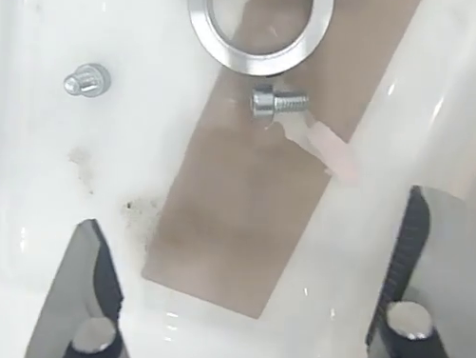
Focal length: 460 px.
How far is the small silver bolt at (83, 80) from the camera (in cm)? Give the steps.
True size: about 1.8 cm
Endpoints: (64, 80), (110, 80)
Size in pixels = 110 - 64 = 46 px
Depth = focal length * true size / size in pixels = 460 * 1.8 / 46 = 18.0 cm
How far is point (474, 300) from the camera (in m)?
0.091
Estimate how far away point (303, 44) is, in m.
0.162
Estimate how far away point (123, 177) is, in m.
0.197
